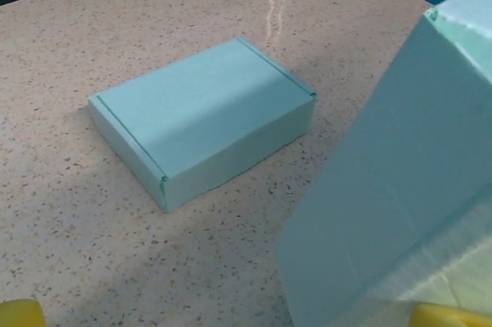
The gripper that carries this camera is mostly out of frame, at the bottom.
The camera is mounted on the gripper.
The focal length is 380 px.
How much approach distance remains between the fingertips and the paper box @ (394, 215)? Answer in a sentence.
Along where the gripper points, the separation between its tips and the paper box @ (394, 215) is 11 mm.

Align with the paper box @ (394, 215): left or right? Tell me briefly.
The paper box @ (394, 215) is positioned to the gripper's right.

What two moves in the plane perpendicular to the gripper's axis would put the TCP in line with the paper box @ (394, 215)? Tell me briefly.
The gripper should go 41 mm right and 25 mm up.

